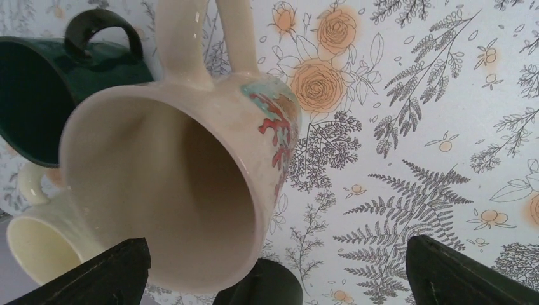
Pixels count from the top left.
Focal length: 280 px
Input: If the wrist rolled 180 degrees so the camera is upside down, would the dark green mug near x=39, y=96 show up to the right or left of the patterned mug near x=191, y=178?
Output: Right
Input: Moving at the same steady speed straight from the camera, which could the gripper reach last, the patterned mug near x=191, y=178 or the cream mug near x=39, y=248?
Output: The cream mug
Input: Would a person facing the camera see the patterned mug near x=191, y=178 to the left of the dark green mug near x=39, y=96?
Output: Yes
